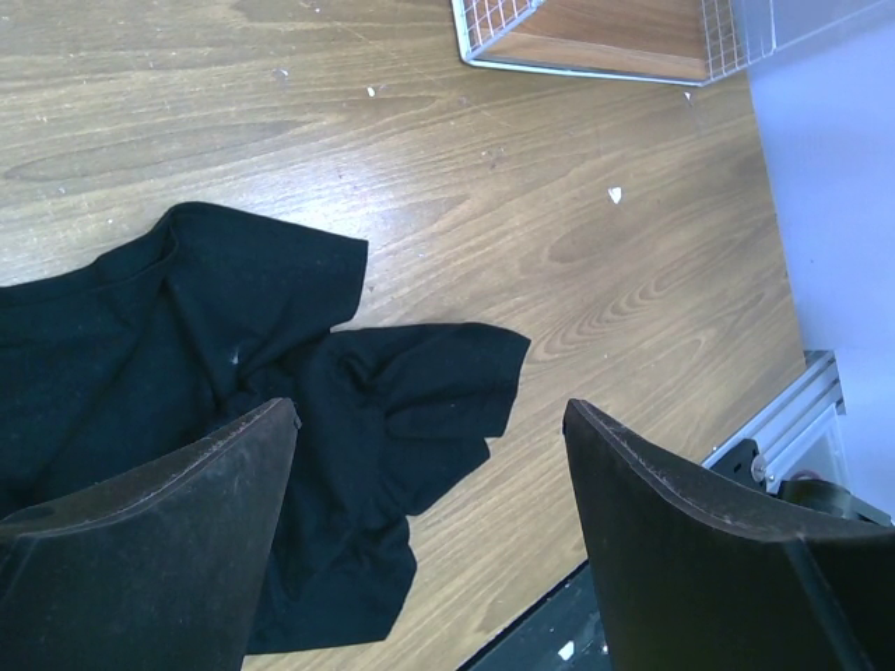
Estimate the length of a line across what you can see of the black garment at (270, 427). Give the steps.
Physical size ≈ 26.5 cm
Edges: (9, 288), (424, 509)
Size in pixels = √((424 − 9)² + (509 − 288)²) = 470 px
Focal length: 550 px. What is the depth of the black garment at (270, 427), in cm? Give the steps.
Distance = focal length × physical size ÷ size in pixels = 550 × 26.5 ÷ 470 = 31.0 cm
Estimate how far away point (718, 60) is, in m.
0.55
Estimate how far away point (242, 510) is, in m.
0.11
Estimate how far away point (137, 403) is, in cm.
28.3
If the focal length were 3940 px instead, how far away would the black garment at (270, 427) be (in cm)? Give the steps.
Distance = focal length × physical size ÷ size in pixels = 3940 × 26.5 ÷ 470 = 222.1 cm
